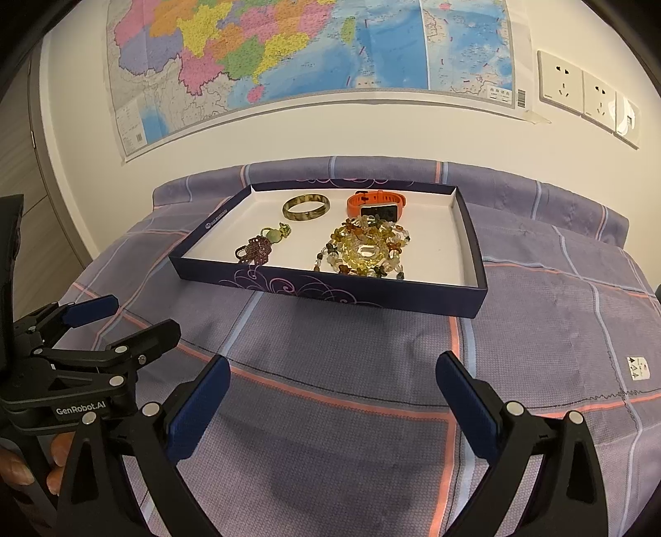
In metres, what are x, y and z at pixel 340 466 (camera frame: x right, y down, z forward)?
(0.004, 0.097, 0.111)

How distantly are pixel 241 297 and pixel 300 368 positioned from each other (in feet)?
0.309

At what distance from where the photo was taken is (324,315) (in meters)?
0.193

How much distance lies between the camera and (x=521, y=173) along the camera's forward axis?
0.941 ft

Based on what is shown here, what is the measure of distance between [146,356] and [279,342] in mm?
95

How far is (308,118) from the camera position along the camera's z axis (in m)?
0.343

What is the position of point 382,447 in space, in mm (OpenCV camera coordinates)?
(28, 88, 116)

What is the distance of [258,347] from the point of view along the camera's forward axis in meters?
0.177

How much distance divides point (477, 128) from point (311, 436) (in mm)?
417

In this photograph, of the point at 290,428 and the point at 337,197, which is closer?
the point at 290,428

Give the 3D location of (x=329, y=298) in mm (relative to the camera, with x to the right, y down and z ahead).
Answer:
(-2, 10, 199)

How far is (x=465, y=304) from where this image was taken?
164 mm

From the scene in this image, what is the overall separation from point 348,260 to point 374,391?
12.2 cm

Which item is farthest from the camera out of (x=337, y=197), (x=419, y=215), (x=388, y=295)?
(x=337, y=197)

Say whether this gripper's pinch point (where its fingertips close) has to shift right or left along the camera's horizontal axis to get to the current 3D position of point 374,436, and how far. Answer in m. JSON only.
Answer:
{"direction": "right", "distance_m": 0.023}

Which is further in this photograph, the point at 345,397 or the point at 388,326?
the point at 388,326

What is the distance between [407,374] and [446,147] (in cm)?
33.5

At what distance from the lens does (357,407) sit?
137 millimetres

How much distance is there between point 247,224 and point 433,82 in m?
0.333

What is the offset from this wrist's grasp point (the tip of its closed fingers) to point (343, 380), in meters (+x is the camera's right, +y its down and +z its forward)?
(0.006, 0.023, 0.022)

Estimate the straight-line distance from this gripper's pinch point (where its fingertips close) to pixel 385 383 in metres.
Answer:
0.043

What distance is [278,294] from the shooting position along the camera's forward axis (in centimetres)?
21.5

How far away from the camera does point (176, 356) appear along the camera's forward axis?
174mm

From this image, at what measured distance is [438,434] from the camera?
0.380ft

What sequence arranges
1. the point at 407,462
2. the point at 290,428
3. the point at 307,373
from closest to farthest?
the point at 407,462 → the point at 290,428 → the point at 307,373

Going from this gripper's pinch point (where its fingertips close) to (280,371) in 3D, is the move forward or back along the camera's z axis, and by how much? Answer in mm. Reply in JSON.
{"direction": "forward", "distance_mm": 31}

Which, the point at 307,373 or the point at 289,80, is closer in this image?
the point at 307,373
